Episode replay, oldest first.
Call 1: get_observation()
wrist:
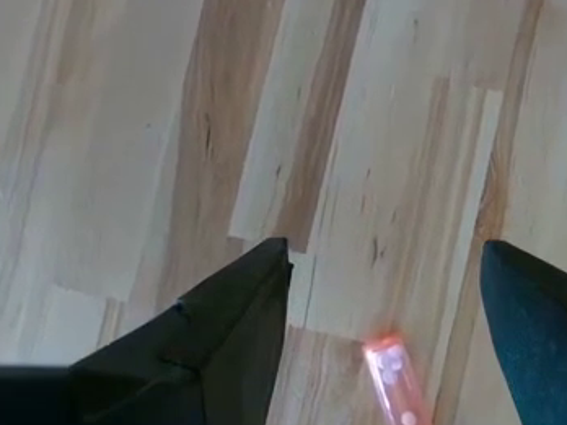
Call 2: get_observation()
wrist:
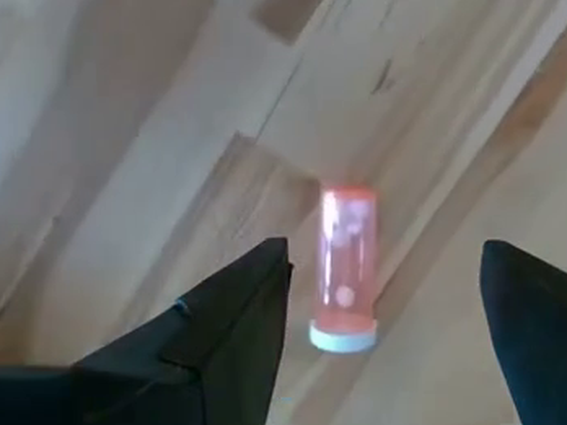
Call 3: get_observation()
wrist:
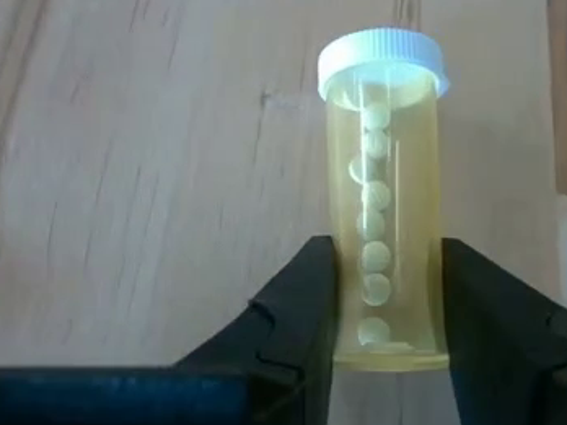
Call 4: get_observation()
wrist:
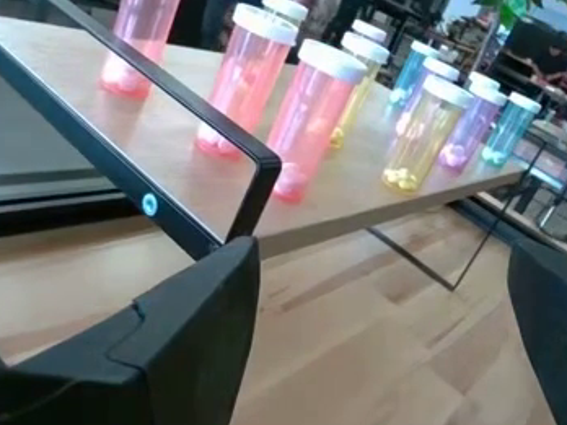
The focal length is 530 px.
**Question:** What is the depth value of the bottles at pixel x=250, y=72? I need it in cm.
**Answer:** 21.1 cm

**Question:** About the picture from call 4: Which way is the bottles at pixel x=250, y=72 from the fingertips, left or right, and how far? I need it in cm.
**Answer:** Left 4.9 cm

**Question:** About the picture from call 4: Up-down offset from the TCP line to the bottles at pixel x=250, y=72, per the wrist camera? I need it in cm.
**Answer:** Up 2.1 cm

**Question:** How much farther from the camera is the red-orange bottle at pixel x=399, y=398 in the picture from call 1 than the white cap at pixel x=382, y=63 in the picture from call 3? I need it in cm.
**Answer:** 19.0 cm

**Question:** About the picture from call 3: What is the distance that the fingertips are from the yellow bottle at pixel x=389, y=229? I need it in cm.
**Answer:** 1.8 cm

